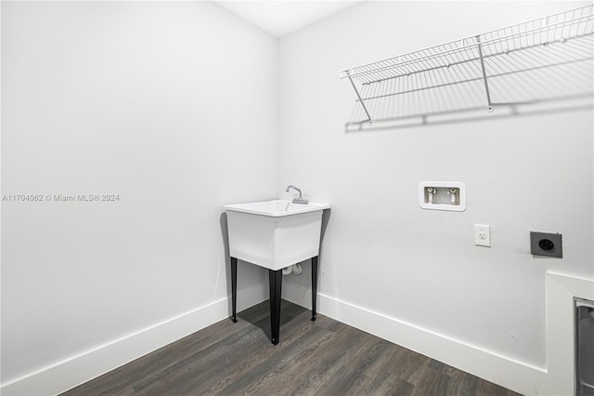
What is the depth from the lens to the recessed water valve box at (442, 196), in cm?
164.8
